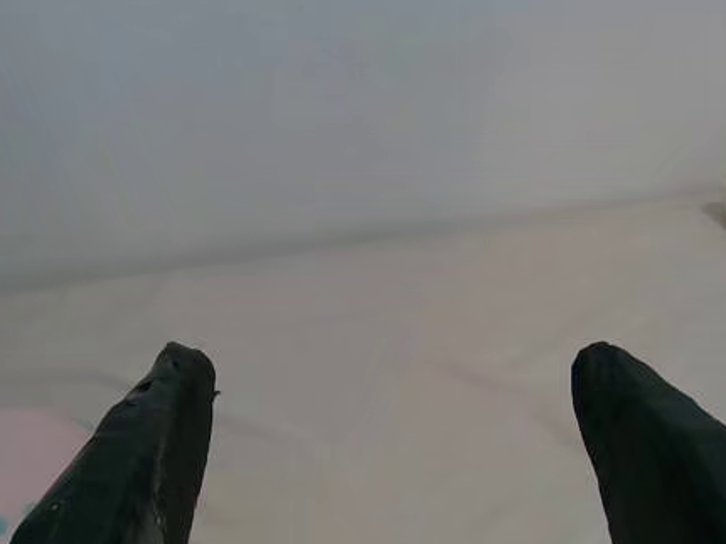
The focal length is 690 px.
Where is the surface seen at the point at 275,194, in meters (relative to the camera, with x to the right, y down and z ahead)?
(-0.108, -0.095, 0.860)

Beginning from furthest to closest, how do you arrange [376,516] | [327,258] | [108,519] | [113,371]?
[327,258] → [113,371] → [376,516] → [108,519]

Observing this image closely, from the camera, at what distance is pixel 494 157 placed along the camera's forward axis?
2.941ft

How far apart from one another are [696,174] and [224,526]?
78.1 centimetres

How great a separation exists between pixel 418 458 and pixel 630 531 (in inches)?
21.02

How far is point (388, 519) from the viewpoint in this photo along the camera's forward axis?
0.549m

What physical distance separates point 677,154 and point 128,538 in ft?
3.297

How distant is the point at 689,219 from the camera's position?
36.55 inches

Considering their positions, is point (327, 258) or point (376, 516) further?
point (327, 258)

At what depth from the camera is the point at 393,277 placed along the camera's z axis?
84.1 centimetres

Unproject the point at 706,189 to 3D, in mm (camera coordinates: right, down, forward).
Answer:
(470, -112, 985)

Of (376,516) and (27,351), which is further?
(27,351)

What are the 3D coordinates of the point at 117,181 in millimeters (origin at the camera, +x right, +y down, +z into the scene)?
(-290, -107, 811)

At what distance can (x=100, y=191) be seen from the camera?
2.663 ft

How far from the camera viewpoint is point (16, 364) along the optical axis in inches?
28.90

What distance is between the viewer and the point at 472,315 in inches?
30.66

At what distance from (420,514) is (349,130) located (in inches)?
18.43

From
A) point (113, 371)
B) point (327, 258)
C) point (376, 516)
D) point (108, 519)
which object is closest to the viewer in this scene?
point (108, 519)

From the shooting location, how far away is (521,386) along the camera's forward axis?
26.87 inches

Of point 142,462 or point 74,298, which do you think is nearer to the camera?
point 142,462

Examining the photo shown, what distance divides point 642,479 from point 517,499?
1.691 feet

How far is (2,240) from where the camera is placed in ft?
2.674

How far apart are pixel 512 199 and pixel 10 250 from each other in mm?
638
